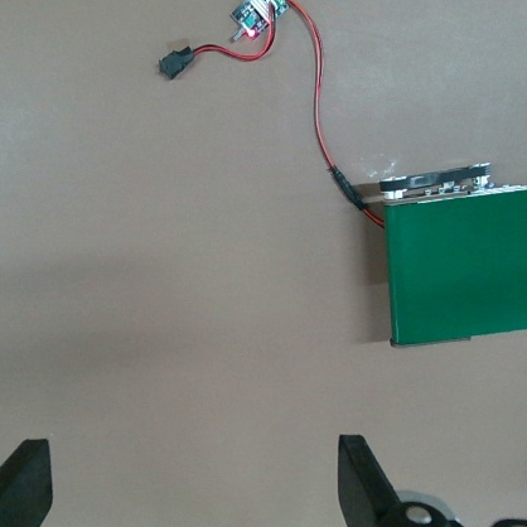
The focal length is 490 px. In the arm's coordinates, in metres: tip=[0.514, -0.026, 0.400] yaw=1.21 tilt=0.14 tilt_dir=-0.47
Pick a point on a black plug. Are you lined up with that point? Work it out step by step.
Black plug: at (175, 62)
Going straight down, the gripper lands at: (224, 237)
Error right in the image ≈ -0.047 m
Error up in the image ≈ 0.189 m
Image right, in the arm's axes = (cos(yaw), sin(yaw)) = (cos(1.21), sin(1.21)) = (0.353, 0.936)
Image up, in the arm's axes = (-sin(yaw), cos(yaw)) = (-0.936, 0.353)
Move = error right * image right + error up * image up = -0.047 * (0.353, 0.936) + 0.189 * (-0.936, 0.353) = (-0.193, 0.023) m
Goal = tip + move = (0.514, -0.026) + (-0.193, 0.023) = (0.321, -0.003) m
Length of the move = sqrt((-0.193)^2 + 0.023^2) = 0.194 m
Lined up (within 0.02 m)? 0.194 >= 0.02, so no
